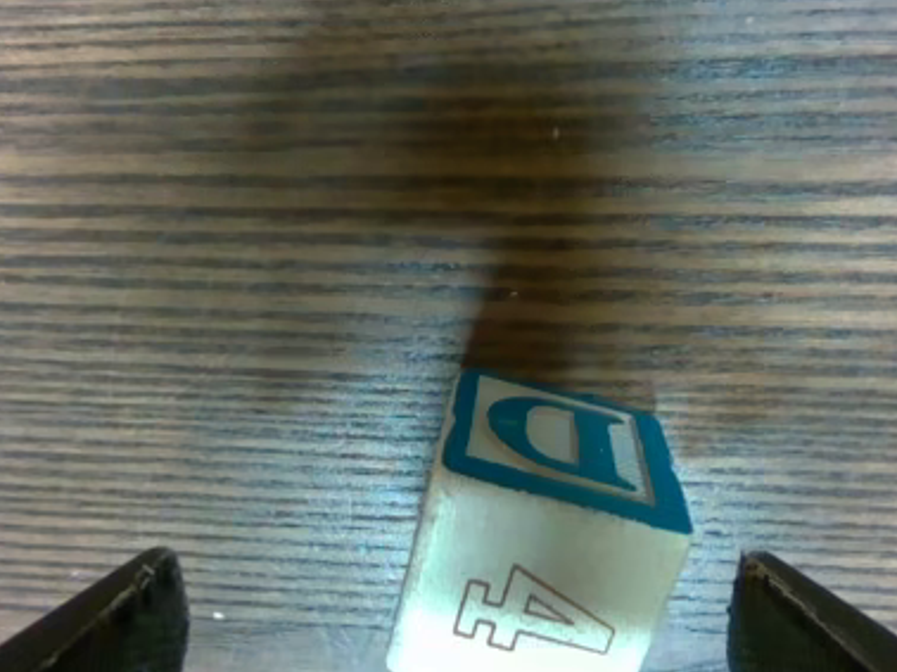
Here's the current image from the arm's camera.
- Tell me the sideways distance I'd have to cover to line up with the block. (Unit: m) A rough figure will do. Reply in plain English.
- I'd say 0.01m right.
